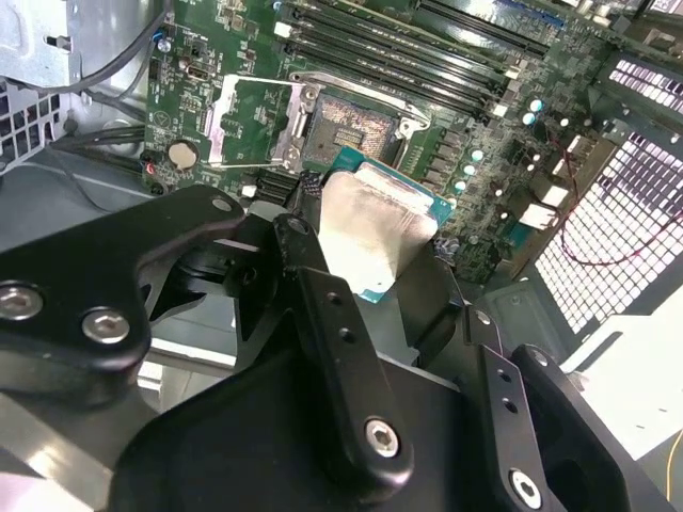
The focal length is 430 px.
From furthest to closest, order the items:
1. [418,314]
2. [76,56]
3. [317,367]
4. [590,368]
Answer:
[590,368] → [76,56] → [418,314] → [317,367]

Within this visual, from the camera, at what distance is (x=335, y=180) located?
0.14 meters

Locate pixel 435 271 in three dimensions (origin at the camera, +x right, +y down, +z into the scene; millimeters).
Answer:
(31, 6, 136)

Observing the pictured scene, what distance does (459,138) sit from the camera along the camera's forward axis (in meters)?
0.30

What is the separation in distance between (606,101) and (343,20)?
182 mm

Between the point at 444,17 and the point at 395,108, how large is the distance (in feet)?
0.20

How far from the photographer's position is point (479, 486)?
0.07 meters

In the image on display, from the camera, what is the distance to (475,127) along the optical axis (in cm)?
30.1

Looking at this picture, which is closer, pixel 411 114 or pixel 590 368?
pixel 590 368

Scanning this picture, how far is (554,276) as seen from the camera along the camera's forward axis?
29.8 cm

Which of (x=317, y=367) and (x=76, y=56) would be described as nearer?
(x=317, y=367)

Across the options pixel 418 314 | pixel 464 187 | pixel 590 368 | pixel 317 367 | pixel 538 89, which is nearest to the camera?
pixel 317 367

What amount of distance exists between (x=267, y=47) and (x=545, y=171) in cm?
21.5

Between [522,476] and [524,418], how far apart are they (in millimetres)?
16

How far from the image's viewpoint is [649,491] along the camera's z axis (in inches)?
3.23

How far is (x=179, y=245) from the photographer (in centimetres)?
8.7

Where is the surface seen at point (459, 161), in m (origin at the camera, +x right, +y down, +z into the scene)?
(0.090, -0.069, 0.316)

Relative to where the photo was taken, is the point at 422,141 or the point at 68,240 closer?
the point at 68,240

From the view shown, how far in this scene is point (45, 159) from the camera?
12.51 inches

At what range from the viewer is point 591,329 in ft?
0.83

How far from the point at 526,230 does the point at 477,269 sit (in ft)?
0.18

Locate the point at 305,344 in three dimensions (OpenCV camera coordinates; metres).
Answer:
(-0.006, 0.017, 0.078)

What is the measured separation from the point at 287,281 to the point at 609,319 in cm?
20.8
